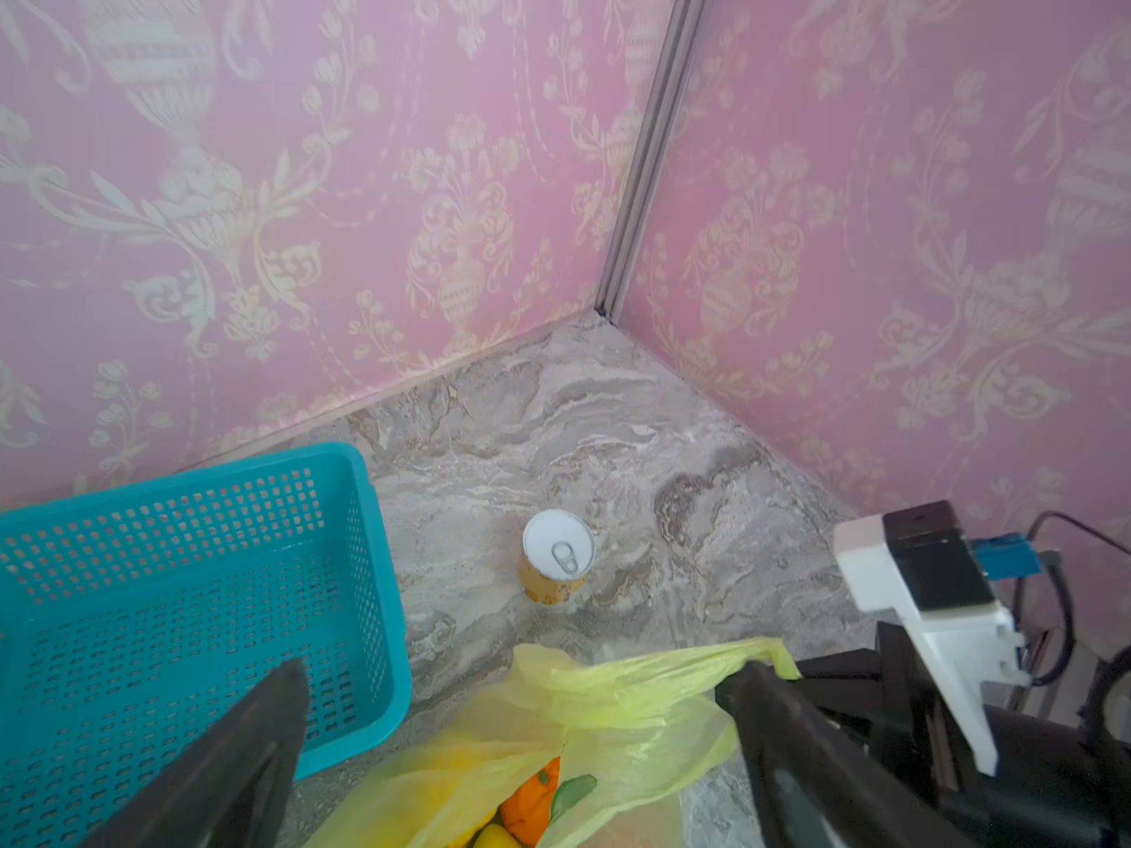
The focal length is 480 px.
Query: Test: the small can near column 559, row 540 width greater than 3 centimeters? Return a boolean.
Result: True
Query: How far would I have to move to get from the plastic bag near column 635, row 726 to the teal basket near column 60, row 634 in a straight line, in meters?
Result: I get 0.514 meters.
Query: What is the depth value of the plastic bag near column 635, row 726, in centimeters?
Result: It's roughly 24.0 centimeters from the lens.
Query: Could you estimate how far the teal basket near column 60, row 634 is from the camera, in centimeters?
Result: Roughly 43.3 centimeters.
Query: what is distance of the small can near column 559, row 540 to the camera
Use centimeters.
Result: 48.9 centimeters.
